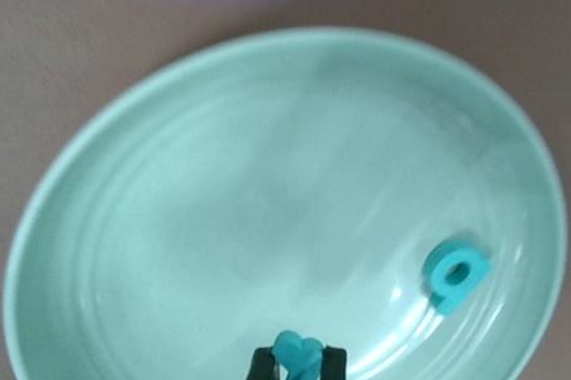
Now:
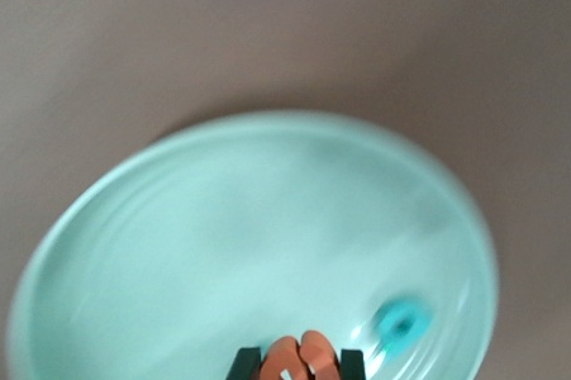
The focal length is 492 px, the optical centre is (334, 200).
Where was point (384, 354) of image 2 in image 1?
[437, 309]
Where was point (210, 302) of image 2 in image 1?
[233, 277]
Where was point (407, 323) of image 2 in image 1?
[463, 268]
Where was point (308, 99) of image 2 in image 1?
[311, 12]
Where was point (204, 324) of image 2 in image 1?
[231, 305]
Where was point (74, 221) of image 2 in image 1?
[48, 203]
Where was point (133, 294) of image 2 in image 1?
[142, 282]
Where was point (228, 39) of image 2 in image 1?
out of view
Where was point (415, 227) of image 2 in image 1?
[461, 154]
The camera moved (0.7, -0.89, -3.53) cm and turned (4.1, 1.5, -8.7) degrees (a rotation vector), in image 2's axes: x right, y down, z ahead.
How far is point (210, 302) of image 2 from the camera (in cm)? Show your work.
Match in image 1: (233, 277)
Lens distortion: small
Corrected for the turn = (233, 277) rotated by (-4.1, -1.5, 8.7) degrees = (205, 296)
Shift in y = 296 − 302 = -6 px, too small to triangulate
Depth by eye ≈ 21.4 cm
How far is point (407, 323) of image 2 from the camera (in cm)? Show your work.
Match in image 1: (463, 268)
Lens distortion: small
Corrected for the turn = (463, 268) rotated by (-4.1, -1.5, 8.7) degrees = (437, 322)
Shift in x = 437 − 407 = 30 px
Pixels from centre = 437 − 334 = 103 px
Depth = (focal length × move right − pixels from centre × move ahead) ÷ shift = (492 × 0.7 − 103 × (-3.53)) ÷ 30 = (344.4 − (-363.59)) ÷ 30 = 707.99 ÷ 30 = 23.6 cm
